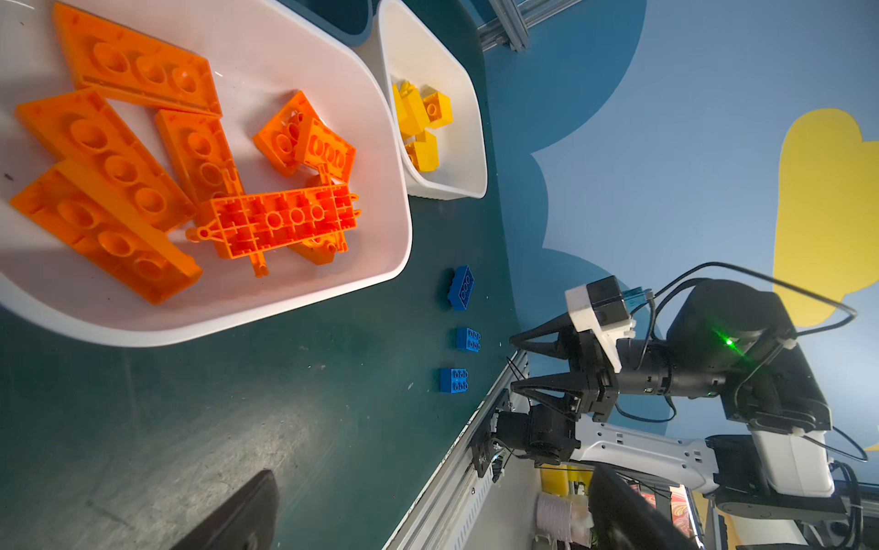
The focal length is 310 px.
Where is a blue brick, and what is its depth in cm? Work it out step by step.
Position in the image: (462, 283)
Opposite edges: (454, 310), (467, 266)
Apparent span = √((467 - 454)² + (310 - 266)²) = 46 px
Physical span ≈ 7.1 cm
Distance = focal length × physical span / apparent span = 310 × 7.1 / 46 = 47.8 cm
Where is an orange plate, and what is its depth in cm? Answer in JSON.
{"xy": [142, 71], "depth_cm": 17.0}
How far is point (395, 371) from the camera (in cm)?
35.6
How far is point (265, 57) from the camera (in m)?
0.211
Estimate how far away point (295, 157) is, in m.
0.236
